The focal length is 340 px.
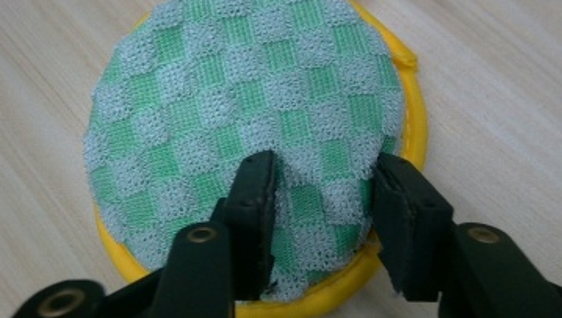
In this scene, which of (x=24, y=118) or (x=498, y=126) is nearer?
(x=498, y=126)

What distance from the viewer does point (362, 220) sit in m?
0.088

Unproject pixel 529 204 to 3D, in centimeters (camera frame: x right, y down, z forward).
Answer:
(8.6, 1.6, 11.4)

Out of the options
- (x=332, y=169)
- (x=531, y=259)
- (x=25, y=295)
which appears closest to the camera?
(x=332, y=169)

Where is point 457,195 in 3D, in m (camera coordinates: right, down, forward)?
(0.063, 0.013, 0.118)

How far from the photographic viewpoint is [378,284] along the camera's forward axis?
11.8 centimetres

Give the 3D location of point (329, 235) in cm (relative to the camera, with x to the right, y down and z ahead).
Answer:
(1.3, 2.0, 8.9)

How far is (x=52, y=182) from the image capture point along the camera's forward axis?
148mm

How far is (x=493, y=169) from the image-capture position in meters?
0.118

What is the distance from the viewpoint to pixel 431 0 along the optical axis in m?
0.132

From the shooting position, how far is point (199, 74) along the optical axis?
110 mm

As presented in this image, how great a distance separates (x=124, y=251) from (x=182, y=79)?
0.189 ft

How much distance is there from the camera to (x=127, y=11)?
0.157m

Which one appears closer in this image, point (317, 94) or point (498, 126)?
point (317, 94)

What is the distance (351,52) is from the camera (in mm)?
92

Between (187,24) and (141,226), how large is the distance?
6.6cm

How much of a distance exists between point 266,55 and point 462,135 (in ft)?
0.256

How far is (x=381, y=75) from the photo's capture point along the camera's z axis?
9.2cm

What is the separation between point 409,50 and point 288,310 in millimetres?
101

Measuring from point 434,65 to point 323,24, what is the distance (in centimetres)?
5.8

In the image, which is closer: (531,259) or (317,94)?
(317,94)

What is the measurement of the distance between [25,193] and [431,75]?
0.174 metres

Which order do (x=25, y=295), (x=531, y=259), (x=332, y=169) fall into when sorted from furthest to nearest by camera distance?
1. (x=25, y=295)
2. (x=531, y=259)
3. (x=332, y=169)
